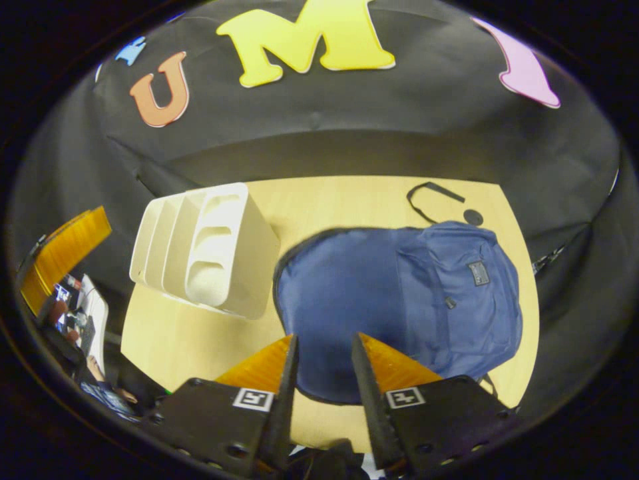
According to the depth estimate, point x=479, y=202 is 17.9in from the camera.
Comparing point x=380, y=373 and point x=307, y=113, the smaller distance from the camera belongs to point x=380, y=373.
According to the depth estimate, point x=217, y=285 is 12.4in from the camera.
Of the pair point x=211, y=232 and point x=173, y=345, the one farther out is point x=173, y=345.
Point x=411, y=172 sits 21.2in from the camera.
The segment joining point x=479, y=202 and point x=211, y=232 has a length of 25.6in.
